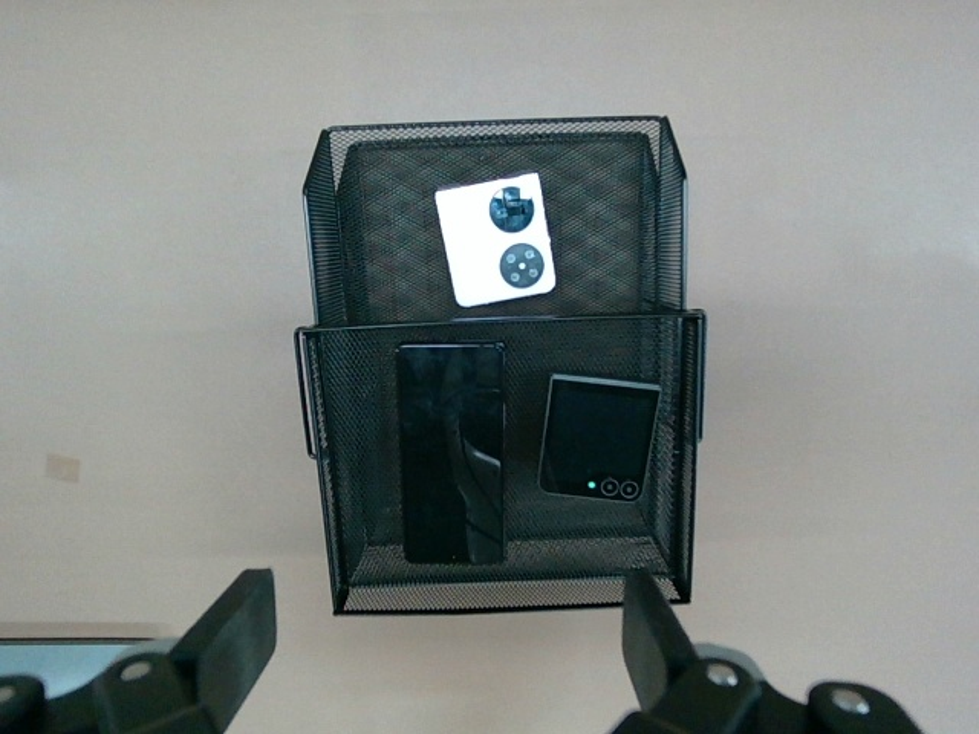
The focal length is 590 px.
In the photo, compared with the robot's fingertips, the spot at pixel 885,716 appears lower.
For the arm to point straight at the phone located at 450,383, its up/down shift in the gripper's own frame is 0.025 m up.
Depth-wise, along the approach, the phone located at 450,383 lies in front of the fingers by 0.228 m.
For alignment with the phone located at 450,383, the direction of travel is left.
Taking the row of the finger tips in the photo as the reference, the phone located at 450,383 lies above it.
